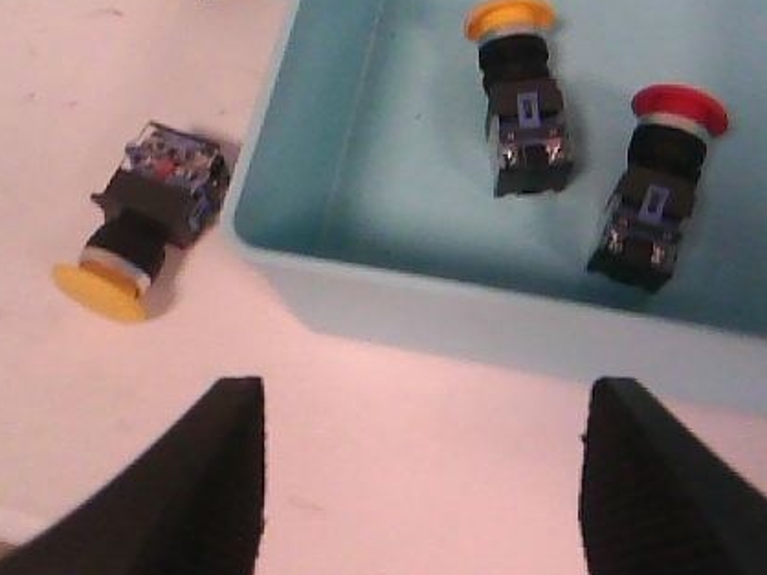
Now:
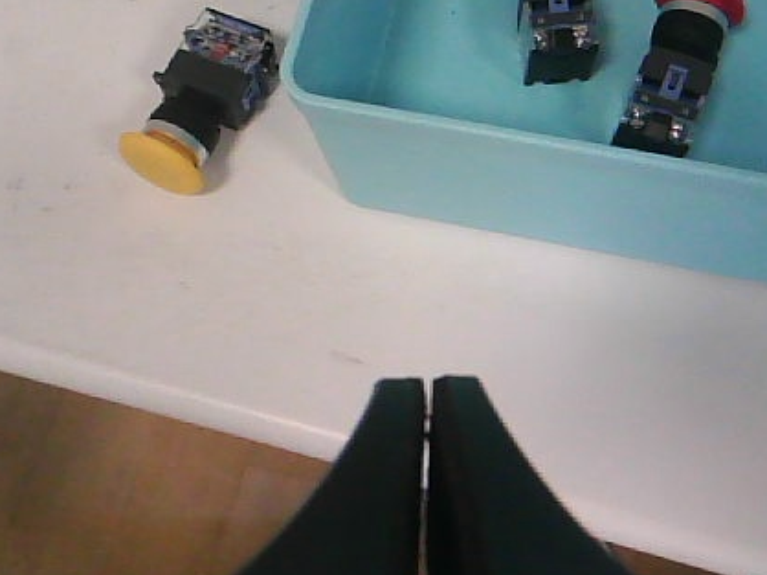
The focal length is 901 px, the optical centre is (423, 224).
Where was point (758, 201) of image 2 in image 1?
[749, 360]
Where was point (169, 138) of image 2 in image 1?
[107, 269]
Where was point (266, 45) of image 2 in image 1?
[216, 159]
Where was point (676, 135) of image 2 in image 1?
[657, 260]
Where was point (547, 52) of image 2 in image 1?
[518, 168]
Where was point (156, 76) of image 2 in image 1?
[95, 197]
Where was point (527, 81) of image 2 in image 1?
[498, 193]
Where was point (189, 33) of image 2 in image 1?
[131, 150]
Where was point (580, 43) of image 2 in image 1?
[553, 159]
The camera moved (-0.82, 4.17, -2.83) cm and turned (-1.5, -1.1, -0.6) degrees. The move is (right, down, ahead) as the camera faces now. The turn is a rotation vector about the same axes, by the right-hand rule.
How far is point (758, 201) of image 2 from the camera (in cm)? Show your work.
Match in image 1: (749, 360)
Lens distortion: small
Without the rotation = (749, 360) rotated by (1.5, 1.1, 0.6) degrees = (766, 340)
Disparity in y = 340 − 201 = 139 px
Pixels from centre = 340 − 224 = 116 px
Depth = (focal length × move down − pixels from centre × move ahead) / disparity = (901 × 4.17 − 116 × (-2.83)) / 139 = (3757.17 − (-328.28)) / 139 = 4085.45 / 139 = 29.4 cm
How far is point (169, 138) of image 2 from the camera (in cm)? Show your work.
Match in image 1: (107, 269)
Lens distortion: small
Without the rotation = (107, 269) rotated by (1.5, 1.1, 0.6) degrees = (126, 242)
Disparity in y = 242 − 138 = 104 px
Pixels from centre = 242 − 224 = 18 px
Depth = (focal length × move down − pixels from centre × move ahead) / disparity = (901 × 4.17 − 18 × (-2.83)) / 104 = (3757.17 − (-50.94)) / 104 = 3808.11 / 104 = 36.6 cm
